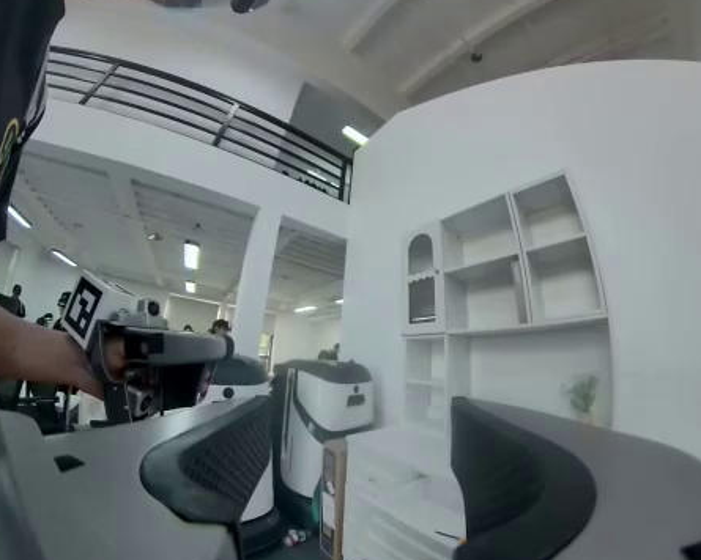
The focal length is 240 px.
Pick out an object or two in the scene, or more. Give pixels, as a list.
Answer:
- cabinet (393, 508)

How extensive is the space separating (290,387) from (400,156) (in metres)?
2.235

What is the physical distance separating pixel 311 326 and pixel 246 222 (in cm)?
315.2

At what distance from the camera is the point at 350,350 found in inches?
82.32

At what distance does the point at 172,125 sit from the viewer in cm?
180.9

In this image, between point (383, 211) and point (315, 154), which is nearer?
point (383, 211)

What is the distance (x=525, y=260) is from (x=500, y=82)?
5.433 ft

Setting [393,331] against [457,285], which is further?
[393,331]

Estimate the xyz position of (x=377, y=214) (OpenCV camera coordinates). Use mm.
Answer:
(254, -633, 2248)

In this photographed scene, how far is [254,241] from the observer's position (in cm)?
196.7

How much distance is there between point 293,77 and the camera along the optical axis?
293.4cm

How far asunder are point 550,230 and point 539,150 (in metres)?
0.548

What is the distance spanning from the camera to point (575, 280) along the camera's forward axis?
2.808 ft

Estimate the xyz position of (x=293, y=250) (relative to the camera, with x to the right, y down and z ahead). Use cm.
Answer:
(-75.8, -38.8, 314.6)

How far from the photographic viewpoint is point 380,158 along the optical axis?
2.469 meters

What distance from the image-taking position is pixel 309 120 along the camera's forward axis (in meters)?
3.373

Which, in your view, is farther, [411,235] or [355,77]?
[355,77]

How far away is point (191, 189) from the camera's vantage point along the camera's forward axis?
179.4 cm
